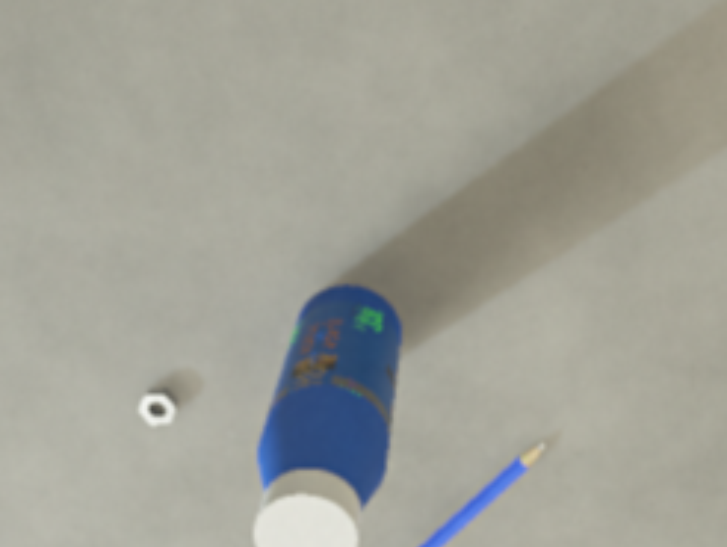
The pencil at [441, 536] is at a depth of 46 cm.
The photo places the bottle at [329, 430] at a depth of 33 cm.
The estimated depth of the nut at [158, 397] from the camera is 44 cm.
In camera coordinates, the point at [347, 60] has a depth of 38 cm.
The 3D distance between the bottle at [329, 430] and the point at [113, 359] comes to 14 cm.
